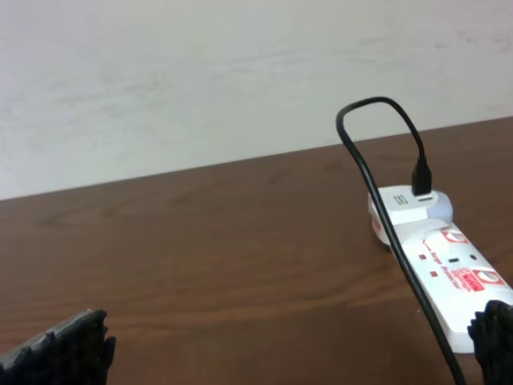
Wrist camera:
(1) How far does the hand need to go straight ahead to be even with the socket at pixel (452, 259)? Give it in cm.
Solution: 19.6
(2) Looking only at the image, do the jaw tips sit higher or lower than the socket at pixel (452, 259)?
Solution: lower
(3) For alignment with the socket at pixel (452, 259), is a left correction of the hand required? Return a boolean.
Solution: false
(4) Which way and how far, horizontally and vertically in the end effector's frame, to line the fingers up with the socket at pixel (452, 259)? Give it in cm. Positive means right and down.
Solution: [14.3, 10.1]
